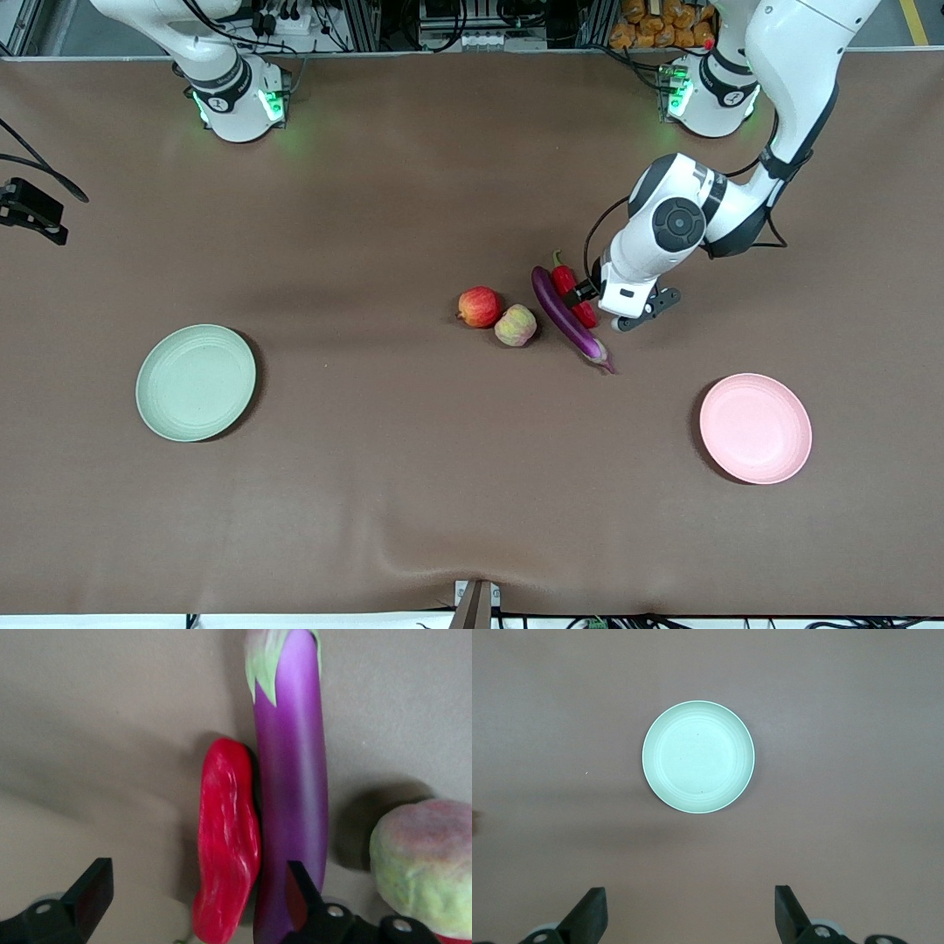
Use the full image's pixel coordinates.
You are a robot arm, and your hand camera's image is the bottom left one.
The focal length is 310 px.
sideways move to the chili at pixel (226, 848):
Right 0.6 inches
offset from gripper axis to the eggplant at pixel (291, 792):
Right 1.9 inches and up 1.8 inches
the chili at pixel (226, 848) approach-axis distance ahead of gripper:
0.5 inches
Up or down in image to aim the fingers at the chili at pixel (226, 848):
Up
